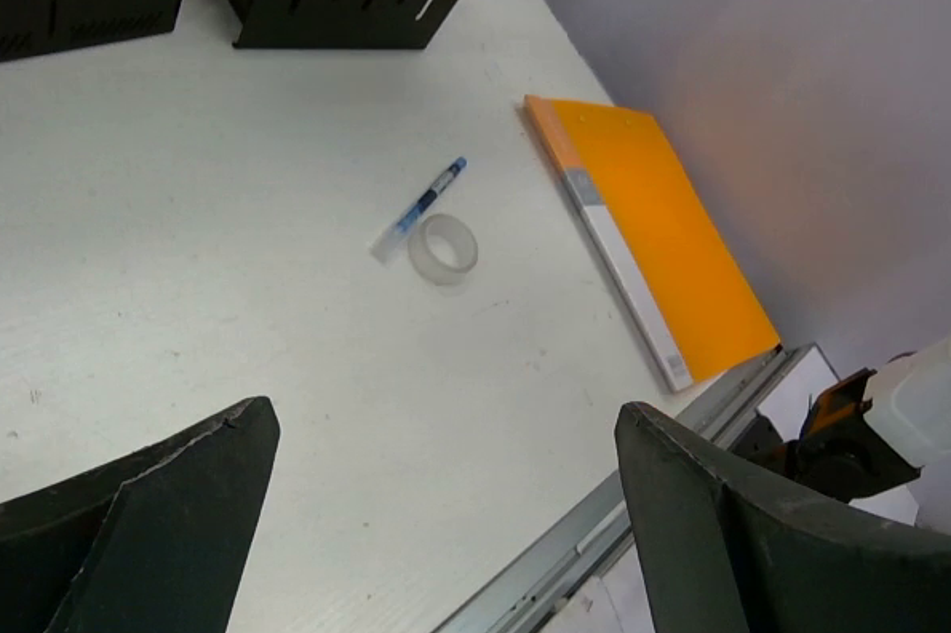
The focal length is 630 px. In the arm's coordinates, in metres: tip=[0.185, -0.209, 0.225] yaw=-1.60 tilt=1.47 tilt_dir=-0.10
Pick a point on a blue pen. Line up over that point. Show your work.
Blue pen: at (398, 232)
Going straight down, the gripper lands at: (207, 571)
Gap right in the image ≈ 0.079 m
Gap up in the image ≈ 0.244 m
Image right, in the arm's axes = (cos(yaw), sin(yaw)) = (cos(-1.60), sin(-1.60)) = (-0.029, -1.000)
Image up, in the arm's axes = (-sin(yaw), cos(yaw)) = (1.000, -0.029)
Move = gap right × image right + gap up × image up = 0.079 × (-0.029, -1.000) + 0.244 × (1.000, -0.029) = (0.242, -0.086) m
Target = tip + move = (0.185, -0.209) + (0.242, -0.086) = (0.427, -0.295) m
Length of the move = √(0.242² + (-0.086)²) = 0.257 m
Lined up before the move (within 0.02 m)? 0.257 ≥ 0.02, so no
